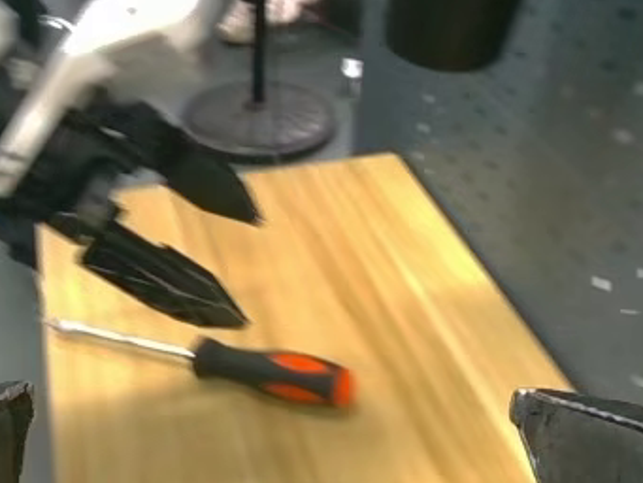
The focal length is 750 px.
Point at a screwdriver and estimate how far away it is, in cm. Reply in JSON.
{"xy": [289, 376], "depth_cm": 39.1}
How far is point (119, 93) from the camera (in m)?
0.293
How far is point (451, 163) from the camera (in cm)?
51.9
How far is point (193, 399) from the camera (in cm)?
39.9
